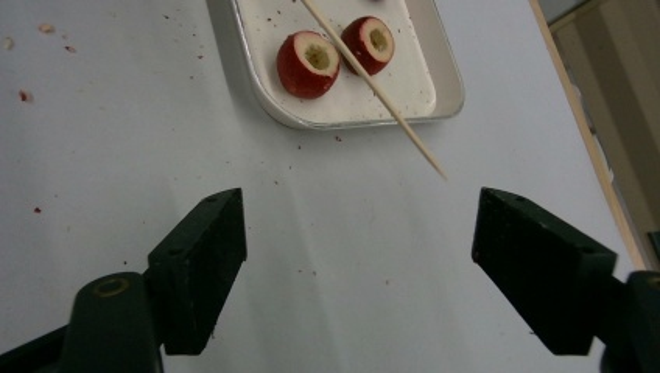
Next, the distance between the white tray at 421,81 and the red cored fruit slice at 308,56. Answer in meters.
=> 0.097 meters
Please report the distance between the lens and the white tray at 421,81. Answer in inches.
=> 9.0 inches
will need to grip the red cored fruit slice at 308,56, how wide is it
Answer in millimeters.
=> 29 millimeters
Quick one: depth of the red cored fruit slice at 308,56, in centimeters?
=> 16.5 centimeters
